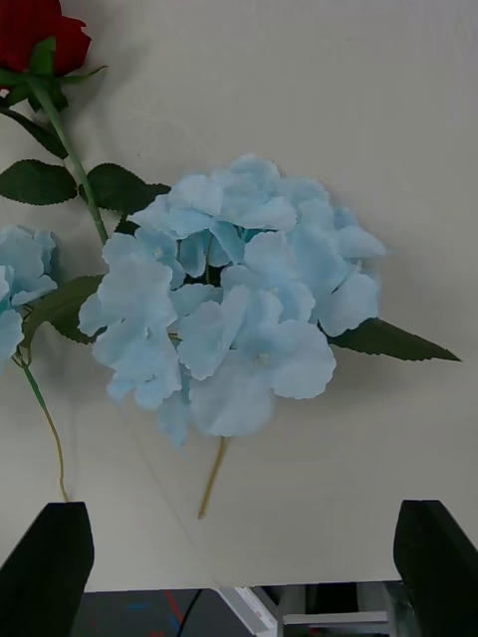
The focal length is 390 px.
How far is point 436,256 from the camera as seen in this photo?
214 mm

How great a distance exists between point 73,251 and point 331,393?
22.5 cm

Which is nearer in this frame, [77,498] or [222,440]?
[222,440]

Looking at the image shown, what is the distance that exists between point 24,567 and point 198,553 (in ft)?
1.076

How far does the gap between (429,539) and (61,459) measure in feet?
1.279

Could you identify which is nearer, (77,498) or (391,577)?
(391,577)

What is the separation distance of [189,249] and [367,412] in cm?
15.6

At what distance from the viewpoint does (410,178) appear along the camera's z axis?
207 millimetres

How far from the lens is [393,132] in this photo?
0.204 metres

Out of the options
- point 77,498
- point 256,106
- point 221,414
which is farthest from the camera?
point 77,498

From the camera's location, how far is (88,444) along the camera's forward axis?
0.376 meters

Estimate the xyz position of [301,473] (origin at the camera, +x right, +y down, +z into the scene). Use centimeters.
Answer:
(5.0, 11.5, 29.1)

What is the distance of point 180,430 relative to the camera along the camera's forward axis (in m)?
0.202

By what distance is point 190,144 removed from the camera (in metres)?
0.248

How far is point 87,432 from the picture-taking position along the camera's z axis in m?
0.371

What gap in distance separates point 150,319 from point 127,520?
296 millimetres

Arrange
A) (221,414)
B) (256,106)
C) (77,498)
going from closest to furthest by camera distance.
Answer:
(221,414)
(256,106)
(77,498)

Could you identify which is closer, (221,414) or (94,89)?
(221,414)

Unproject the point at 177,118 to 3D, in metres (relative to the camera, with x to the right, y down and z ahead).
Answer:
(-0.035, -0.127, 0.246)

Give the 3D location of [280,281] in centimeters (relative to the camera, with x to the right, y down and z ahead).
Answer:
(2.1, -1.7, 17.6)

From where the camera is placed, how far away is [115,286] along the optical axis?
0.579 feet

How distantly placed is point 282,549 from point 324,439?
118 millimetres

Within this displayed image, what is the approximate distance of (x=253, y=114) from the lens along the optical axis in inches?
8.97
